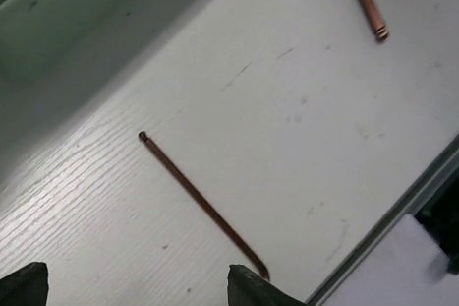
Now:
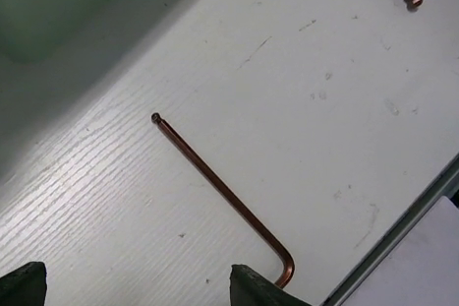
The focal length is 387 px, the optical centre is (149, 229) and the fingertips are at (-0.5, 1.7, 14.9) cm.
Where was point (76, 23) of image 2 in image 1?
[69, 44]
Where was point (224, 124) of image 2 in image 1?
[206, 143]
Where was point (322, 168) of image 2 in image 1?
[297, 186]
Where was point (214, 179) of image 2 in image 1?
[196, 195]
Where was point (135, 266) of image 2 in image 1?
[120, 275]
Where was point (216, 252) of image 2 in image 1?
[197, 263]
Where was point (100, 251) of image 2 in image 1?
[88, 260]
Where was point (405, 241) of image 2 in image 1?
[372, 255]
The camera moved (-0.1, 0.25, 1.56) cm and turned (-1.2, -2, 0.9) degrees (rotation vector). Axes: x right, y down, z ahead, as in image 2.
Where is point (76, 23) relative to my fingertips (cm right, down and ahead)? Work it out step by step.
In image 1: (69, 44)
Lens distortion: small, but the point shifts too little to triangulate reliably
Depth ≈ 25.8 cm
Right of the camera ≈ -5.0 cm
Down from the camera ≈ -13.9 cm
From the fingertips = (right, down, depth) − fingertips = (-5.0, -13.9, 25.8) − (-0.5, 1.7, 14.9) = (-4.5, -15.6, 10.9) cm
Between the fingers? no
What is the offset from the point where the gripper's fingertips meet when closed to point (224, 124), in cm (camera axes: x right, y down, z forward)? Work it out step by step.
In image 1: (206, 143)
Lens distortion: small
Without the rotation = (206, 143) rotated by (1.2, 2, -0.9) degrees = (219, 133)
Parallax in y = 133 − 124 = 9 px, too small to triangulate
Depth ≈ 26.8 cm
Right of the camera = (x − centre x) × depth ÷ focal length = (224 − 149) × 26.8 ÷ 387 = 5.2 cm
Down from the camera = (y − centre y) × depth ÷ focal length = (124 − 229) × 26.8 ÷ 387 = -7.3 cm
From the fingertips = (right, down, depth) − fingertips = (5.2, -7.3, 26.8) − (-0.5, 1.7, 14.9) = (5.7, -9.0, 11.9) cm
Between the fingers? no
